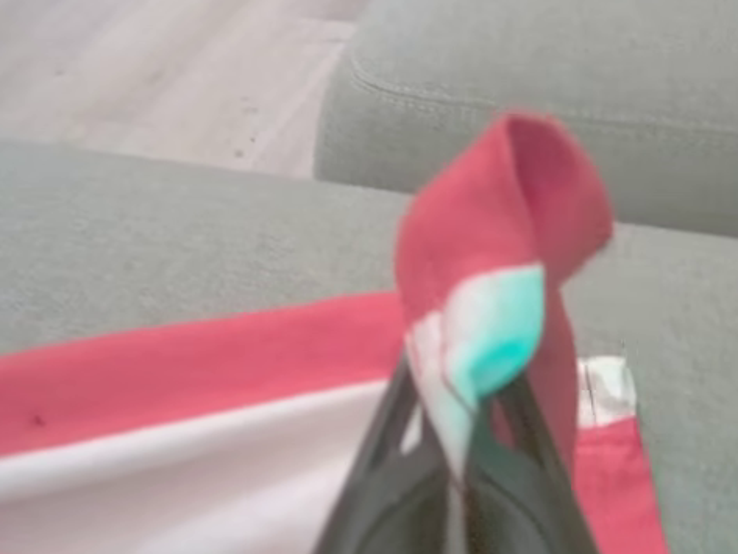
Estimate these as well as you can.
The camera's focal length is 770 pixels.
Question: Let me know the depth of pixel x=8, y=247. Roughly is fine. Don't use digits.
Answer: thirty-two centimetres

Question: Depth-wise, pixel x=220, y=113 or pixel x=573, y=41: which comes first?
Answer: pixel x=573, y=41

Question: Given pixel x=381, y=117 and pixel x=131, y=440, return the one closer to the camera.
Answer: pixel x=131, y=440

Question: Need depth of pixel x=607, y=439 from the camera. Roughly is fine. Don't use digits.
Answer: twenty centimetres

